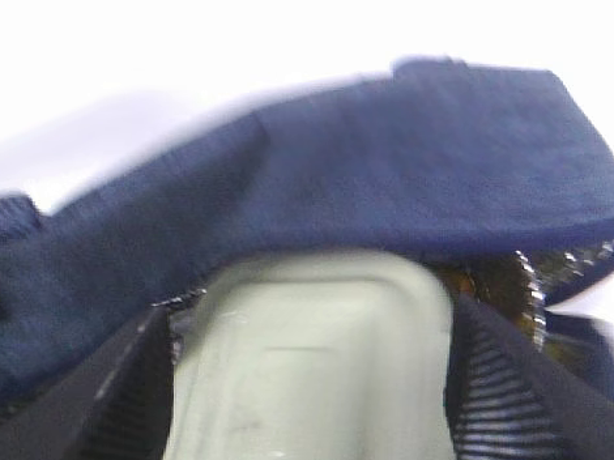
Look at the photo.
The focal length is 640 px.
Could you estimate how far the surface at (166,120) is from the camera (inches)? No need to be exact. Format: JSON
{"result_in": 16}
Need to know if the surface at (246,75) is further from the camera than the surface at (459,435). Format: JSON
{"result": true}
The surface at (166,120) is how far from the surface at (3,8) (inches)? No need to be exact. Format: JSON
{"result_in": 7}
